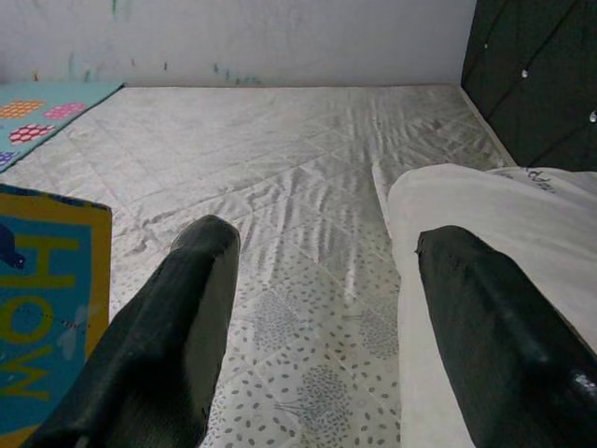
dist the surface at x=531, y=195 to the surface at x=447, y=174?
Answer:
13.4 centimetres
Of the two, the surface at x=482, y=106 and the surface at x=540, y=165, which one is farther back?
Answer:
The surface at x=482, y=106
Compute the depth of the surface at x=447, y=174 in camera coordinates.
Answer:
60.0 centimetres
Checking: how far is the surface at x=173, y=115 from my camera right now?
Answer:
114.3 centimetres
